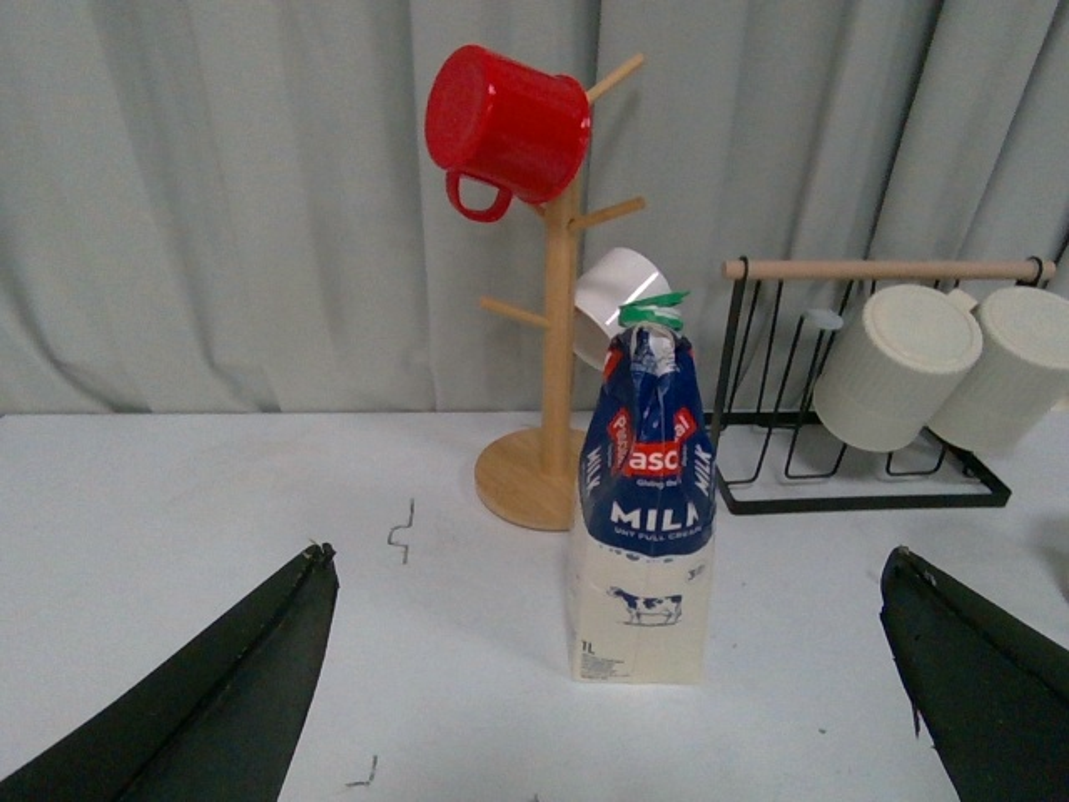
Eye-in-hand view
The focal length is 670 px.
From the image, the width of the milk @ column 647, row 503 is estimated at 6.7 cm.
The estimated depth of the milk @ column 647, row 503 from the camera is 30.2 cm.
